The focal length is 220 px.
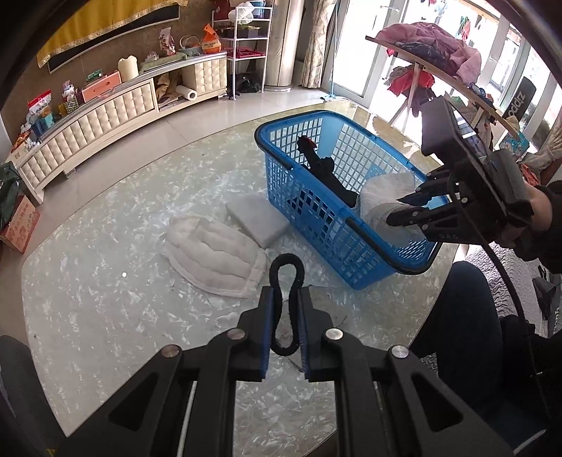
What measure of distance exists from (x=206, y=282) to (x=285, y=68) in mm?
1930

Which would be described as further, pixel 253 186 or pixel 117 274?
pixel 253 186

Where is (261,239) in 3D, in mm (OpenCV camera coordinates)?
(-32, 5, 298)

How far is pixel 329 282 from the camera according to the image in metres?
0.292

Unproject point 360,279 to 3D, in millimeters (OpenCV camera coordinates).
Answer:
(98, 55, 259)

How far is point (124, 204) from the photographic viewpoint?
31.8 cm

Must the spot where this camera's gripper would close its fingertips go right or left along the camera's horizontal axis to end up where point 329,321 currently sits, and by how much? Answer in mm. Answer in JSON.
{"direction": "right", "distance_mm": 20}

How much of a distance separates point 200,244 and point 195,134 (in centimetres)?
115.2

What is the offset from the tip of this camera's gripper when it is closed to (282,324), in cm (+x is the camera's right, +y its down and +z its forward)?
(-0.2, 7.6, 12.2)

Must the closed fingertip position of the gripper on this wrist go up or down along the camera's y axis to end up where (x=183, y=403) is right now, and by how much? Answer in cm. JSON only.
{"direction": "down", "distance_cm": 2.4}

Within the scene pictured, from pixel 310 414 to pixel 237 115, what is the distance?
156.4 cm

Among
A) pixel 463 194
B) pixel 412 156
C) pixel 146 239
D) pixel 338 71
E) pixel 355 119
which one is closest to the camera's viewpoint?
pixel 463 194

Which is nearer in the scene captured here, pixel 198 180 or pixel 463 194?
pixel 463 194

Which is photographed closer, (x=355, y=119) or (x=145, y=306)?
(x=145, y=306)

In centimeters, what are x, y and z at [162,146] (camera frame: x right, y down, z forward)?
(-72.0, -52.7, 104.8)

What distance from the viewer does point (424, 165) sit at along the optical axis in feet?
1.667

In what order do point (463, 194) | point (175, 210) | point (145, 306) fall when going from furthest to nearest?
point (175, 210)
point (145, 306)
point (463, 194)

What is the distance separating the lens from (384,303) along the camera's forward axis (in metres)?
0.284

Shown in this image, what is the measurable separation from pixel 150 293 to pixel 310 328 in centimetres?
25.9

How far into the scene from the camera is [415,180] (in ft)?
0.863

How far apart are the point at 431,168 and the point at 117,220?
78.2 centimetres

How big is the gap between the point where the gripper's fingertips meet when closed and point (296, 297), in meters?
0.022

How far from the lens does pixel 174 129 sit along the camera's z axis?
1.147 meters

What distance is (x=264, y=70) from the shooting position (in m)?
1.401

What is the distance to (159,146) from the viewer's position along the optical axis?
104.4 centimetres

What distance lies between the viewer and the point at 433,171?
22.2cm

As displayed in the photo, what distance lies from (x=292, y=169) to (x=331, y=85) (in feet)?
6.285
